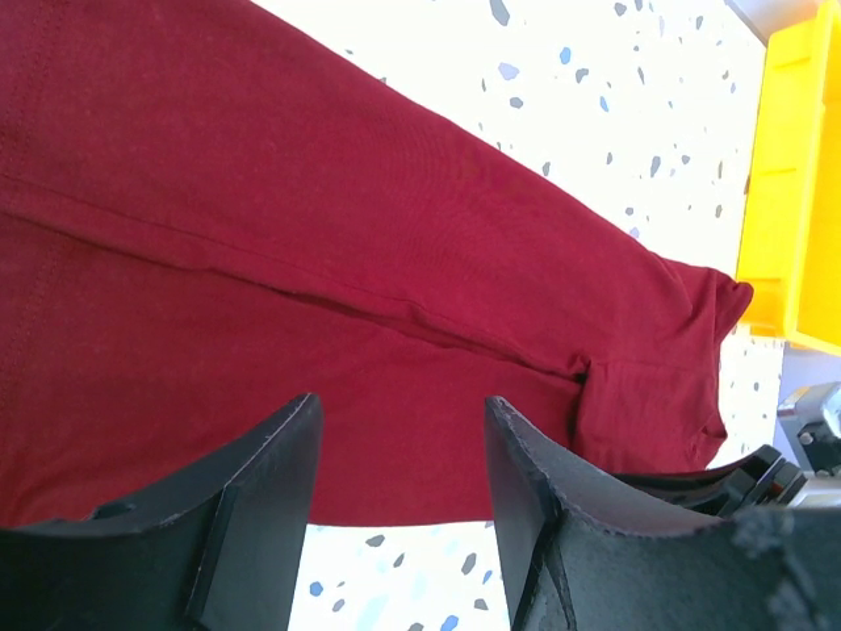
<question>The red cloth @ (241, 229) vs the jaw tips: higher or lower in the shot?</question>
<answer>The red cloth @ (241, 229) is higher in the shot.</answer>
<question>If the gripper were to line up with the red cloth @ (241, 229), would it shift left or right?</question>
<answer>I'm going with left.</answer>
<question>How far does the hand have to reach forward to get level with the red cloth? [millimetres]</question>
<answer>That'd be 109 mm.</answer>
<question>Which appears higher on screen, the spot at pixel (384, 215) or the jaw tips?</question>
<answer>The spot at pixel (384, 215) is higher in the picture.</answer>
